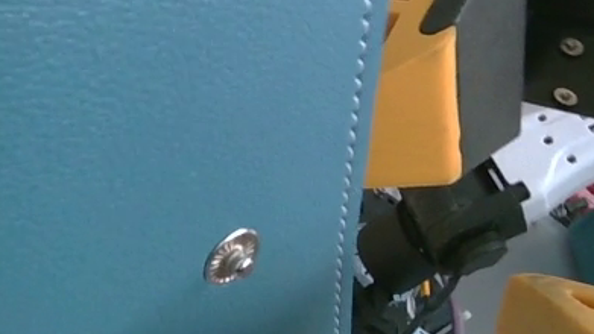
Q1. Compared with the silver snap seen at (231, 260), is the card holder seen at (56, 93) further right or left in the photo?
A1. left

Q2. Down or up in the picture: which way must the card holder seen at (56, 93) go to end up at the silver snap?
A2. down

